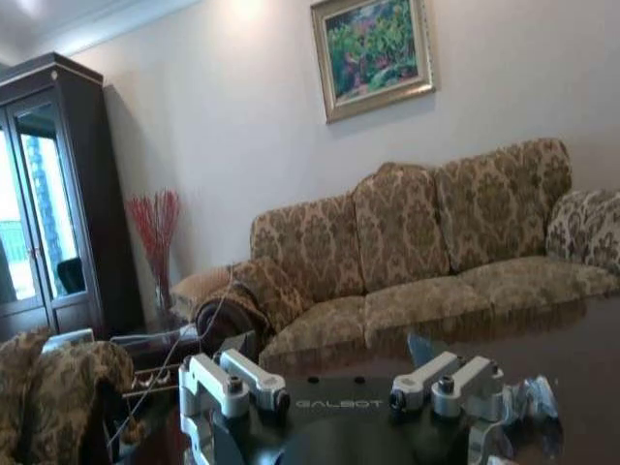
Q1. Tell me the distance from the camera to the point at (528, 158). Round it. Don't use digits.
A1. Six feet.

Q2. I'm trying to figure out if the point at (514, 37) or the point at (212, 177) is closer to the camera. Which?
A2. The point at (514, 37).

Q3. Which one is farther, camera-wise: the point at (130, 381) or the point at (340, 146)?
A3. The point at (340, 146).

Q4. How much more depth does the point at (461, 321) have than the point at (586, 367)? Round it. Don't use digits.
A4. Two feet.

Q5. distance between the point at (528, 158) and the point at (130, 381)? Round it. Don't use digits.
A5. Seven feet.

